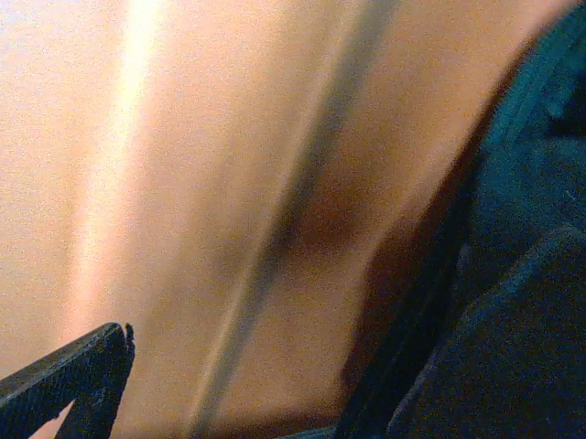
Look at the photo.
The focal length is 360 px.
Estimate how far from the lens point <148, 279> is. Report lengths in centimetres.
about 15.8 cm

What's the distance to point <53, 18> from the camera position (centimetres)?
about 10.0 cm

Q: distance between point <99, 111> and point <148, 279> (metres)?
about 0.075 m

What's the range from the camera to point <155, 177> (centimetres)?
about 13.6 cm

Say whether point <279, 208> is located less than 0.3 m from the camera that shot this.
yes

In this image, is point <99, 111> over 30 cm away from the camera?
no

